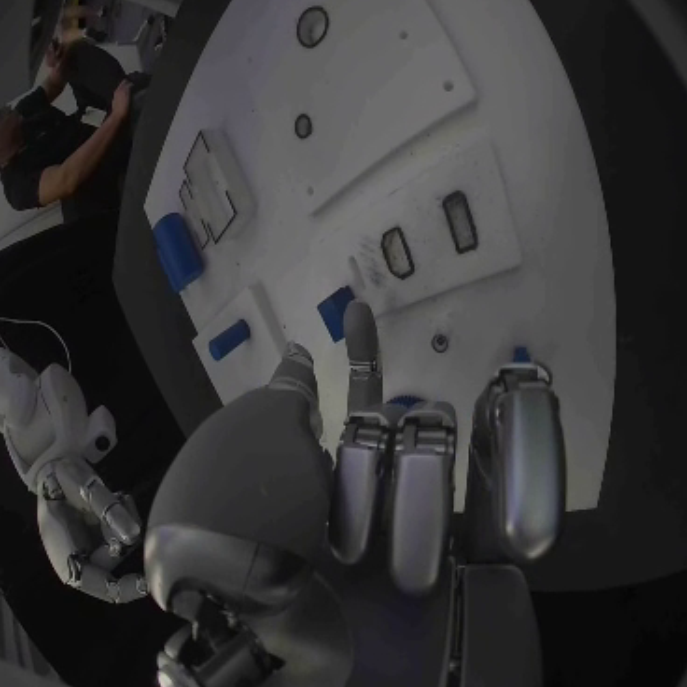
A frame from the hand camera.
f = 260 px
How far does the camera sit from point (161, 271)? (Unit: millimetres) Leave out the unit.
305
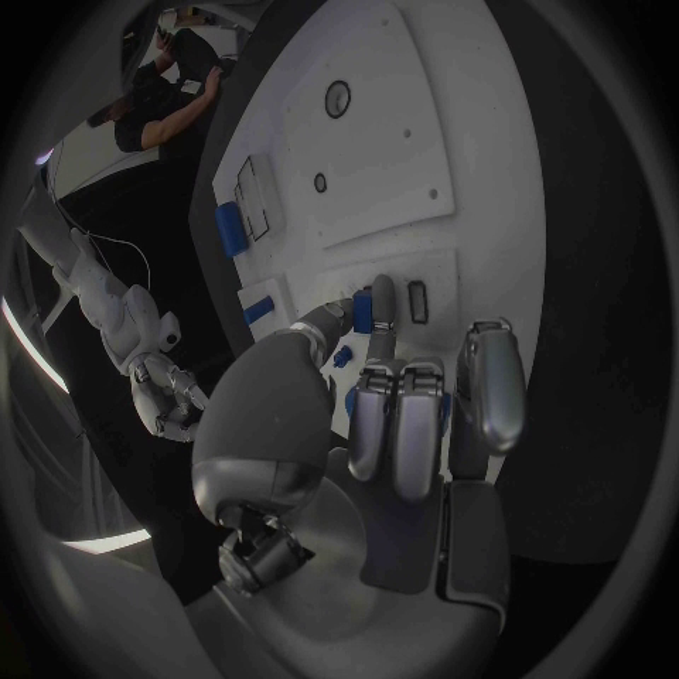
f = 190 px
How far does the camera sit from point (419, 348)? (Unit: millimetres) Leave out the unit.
143
